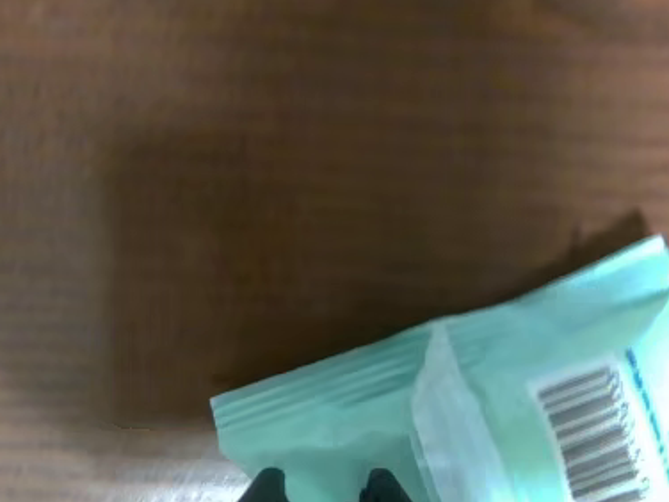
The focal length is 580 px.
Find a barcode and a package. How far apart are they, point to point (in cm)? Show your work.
Barcode: pixel (582, 401), depth: about 10.8 cm
Package: pixel (518, 404), depth: about 10.8 cm
Difference in the image plane: about 1.2 cm
Depth difference = 10.8 - 10.8 = 0.0 cm
Straight-line distance = sqrt(difference in the image plane^2 + depth difference^2) = sqrt(1.2^2 + 0.0^2) = 1.2 cm
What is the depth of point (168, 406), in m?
0.107
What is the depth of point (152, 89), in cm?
9.7
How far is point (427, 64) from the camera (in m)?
0.101
